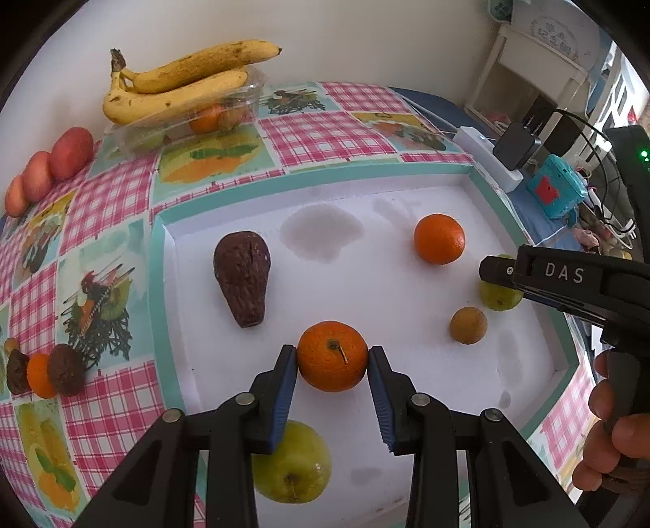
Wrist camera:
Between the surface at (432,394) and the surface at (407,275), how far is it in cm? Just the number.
8

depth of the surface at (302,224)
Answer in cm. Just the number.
18

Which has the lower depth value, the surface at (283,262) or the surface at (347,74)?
surface at (283,262)

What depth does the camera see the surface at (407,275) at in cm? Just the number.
17

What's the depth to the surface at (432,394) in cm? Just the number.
14

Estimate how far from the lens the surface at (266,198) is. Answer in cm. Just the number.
17

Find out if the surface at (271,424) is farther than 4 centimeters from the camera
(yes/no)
yes

